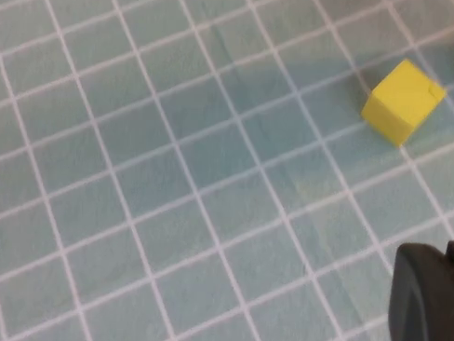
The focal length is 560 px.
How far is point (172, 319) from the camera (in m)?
0.36
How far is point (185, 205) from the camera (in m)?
0.39
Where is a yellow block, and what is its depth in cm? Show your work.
Pixel: (403, 100)
Edge pixels: (377, 129), (425, 75)
Apparent size = √((425 - 377)² + (129 - 75)²) = 72 px
Real size ≈ 4.7 cm
Distance from the camera = focal length × real size / apparent size = 560 × 4.7 / 72 = 36.6 cm
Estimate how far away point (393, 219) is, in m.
0.38
